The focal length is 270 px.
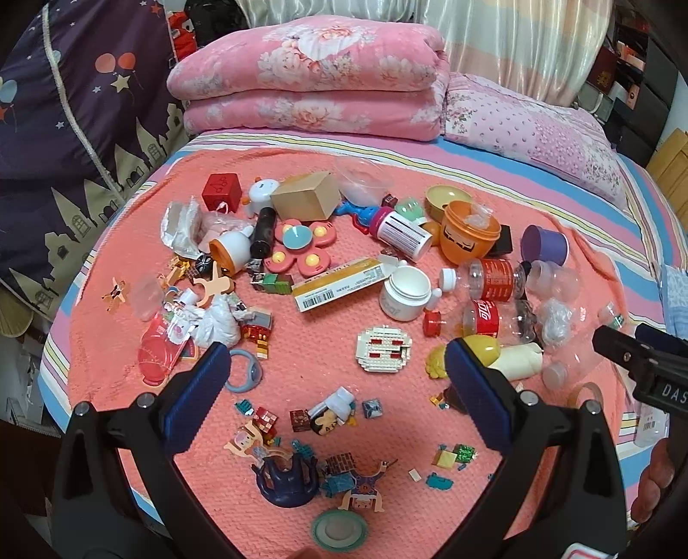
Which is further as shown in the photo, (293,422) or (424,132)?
(424,132)

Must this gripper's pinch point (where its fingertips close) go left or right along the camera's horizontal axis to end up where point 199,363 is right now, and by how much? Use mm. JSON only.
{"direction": "left", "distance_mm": 54}

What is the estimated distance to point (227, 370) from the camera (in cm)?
10.5

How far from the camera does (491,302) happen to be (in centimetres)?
30.4

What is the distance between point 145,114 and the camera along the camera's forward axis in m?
0.77

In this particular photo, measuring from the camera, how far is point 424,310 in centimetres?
35.1

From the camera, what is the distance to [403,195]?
1.557ft

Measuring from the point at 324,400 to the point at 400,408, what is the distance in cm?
9.3

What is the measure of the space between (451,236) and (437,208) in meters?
0.08

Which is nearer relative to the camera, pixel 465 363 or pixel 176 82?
pixel 465 363

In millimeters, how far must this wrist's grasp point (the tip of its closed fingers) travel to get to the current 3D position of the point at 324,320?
225

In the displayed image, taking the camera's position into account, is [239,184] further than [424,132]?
No

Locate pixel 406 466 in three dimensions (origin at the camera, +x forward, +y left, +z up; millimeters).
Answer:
(242, -76, -225)

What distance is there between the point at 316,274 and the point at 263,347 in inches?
5.02

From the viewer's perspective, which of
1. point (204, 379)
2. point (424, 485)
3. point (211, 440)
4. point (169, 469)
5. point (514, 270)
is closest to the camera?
point (169, 469)

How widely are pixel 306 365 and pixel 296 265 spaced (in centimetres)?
15.7

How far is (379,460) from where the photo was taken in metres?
0.25

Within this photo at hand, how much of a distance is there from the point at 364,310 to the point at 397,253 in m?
0.11

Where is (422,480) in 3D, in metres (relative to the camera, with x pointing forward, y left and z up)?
(0.227, -0.095, -0.242)

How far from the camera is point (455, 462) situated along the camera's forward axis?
0.24 meters

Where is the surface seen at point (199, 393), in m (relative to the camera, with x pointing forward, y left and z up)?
(0.079, 0.051, -0.044)

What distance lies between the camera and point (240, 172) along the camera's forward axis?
0.53m

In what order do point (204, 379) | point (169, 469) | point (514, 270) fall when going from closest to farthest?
point (169, 469), point (204, 379), point (514, 270)

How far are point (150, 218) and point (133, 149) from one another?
0.72 m

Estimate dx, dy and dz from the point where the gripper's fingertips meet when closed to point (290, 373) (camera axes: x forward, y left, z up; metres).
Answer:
(0.184, 0.063, -0.091)

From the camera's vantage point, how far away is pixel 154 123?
0.84 metres

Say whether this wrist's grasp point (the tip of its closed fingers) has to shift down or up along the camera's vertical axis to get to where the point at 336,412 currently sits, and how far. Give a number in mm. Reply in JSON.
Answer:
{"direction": "down", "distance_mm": 121}
